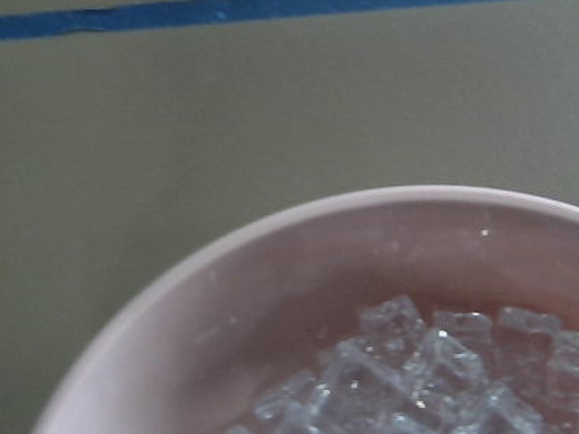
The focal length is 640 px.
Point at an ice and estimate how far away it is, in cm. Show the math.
Location: (295, 389)
Edge pixels: (256, 413), (315, 378)
Apparent size = sqrt((315 - 256)^2 + (413 - 378)^2) = 69 px
Actual size: about 2.3 cm
Depth = focal length * actual size / apparent size = 640 * 2.3 / 69 = 21.3 cm
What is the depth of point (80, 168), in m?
0.246
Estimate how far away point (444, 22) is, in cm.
24.1
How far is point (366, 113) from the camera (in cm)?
24.1
